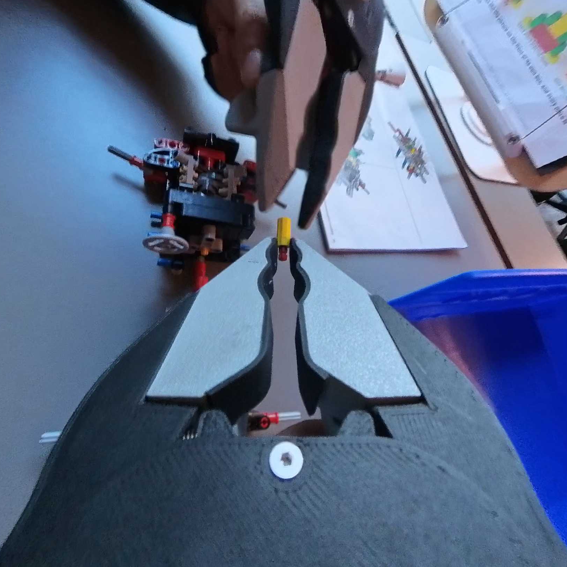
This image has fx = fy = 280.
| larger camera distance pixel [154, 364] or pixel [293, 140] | pixel [293, 140] |
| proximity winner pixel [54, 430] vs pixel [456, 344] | pixel [54, 430] |
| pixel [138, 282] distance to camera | 7.3 inches |
